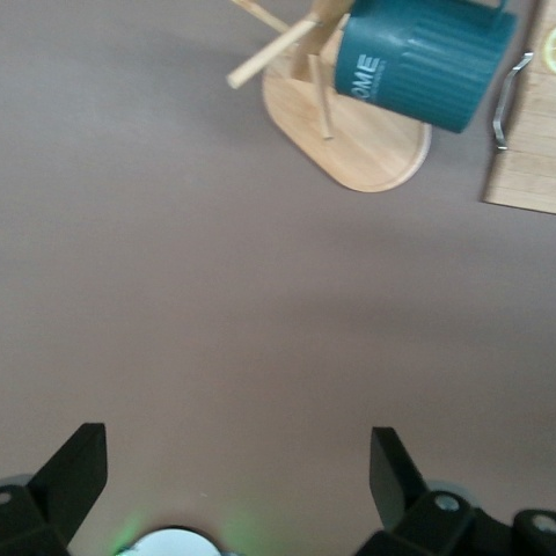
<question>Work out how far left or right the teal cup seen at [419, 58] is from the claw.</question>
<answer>0.105 meters to the right.</answer>
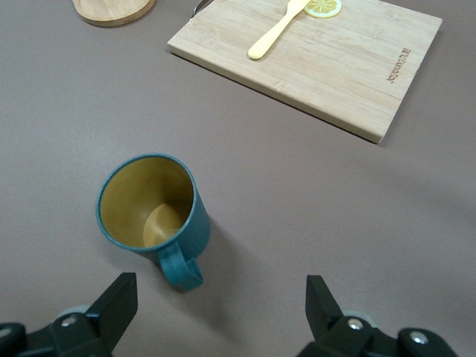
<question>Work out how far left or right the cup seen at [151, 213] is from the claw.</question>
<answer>0.089 meters to the left.</answer>
